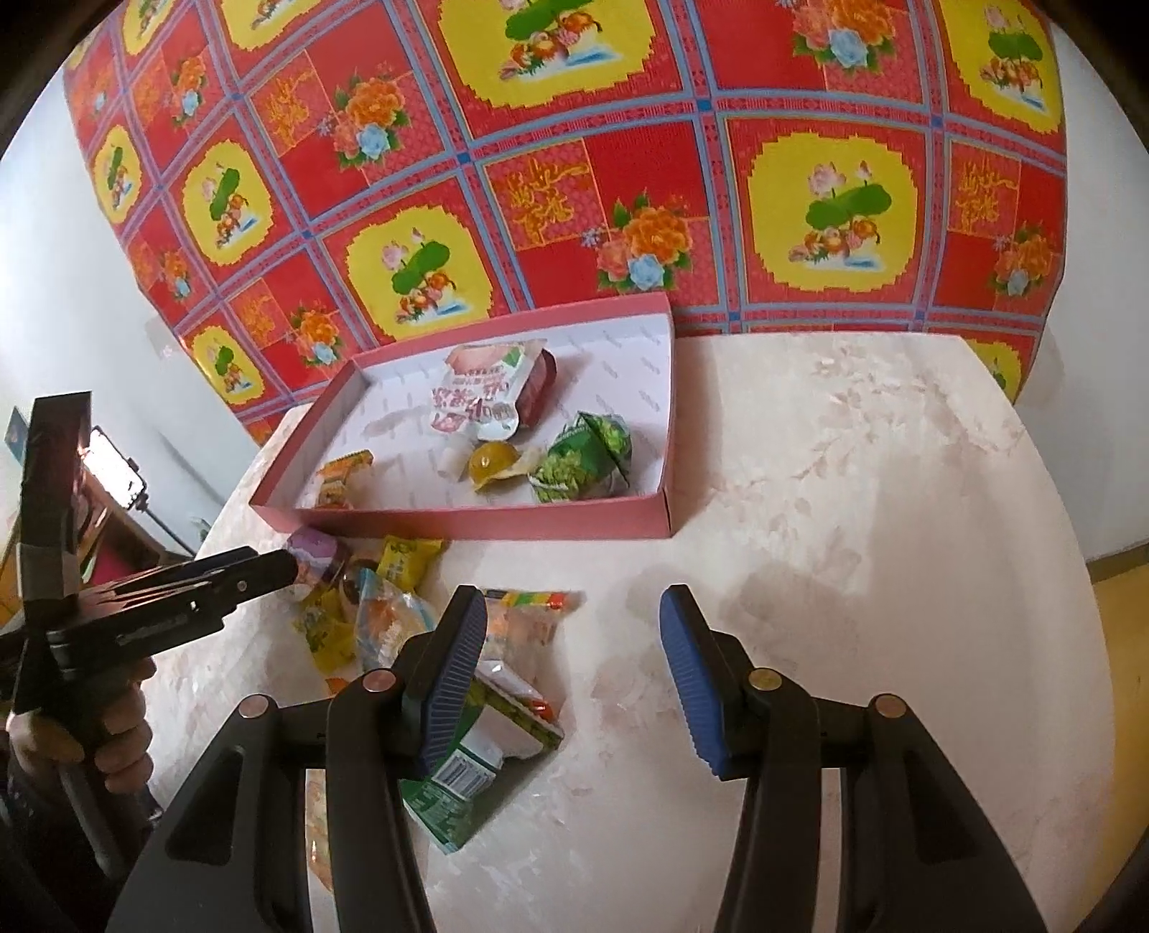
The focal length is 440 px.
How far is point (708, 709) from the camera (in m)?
0.071
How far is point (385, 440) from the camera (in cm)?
29.9
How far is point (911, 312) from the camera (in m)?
0.229
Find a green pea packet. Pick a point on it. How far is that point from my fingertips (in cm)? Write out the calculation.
Where the fingertips would meet: pixel (579, 601), depth ≈ 12.9 cm
Green pea packet: pixel (588, 458), depth ≈ 18.5 cm
Ahead = object depth − fingertip depth = 18.5 − 12.9 = 5.6 cm
Right of the fingertips ≈ 0.4 cm
Down from the fingertips ≈ -4.6 cm
Total distance = √(ahead² + right² + down²) = √(5.6² + 0.4² + (-4.6)²) = 7.3 cm
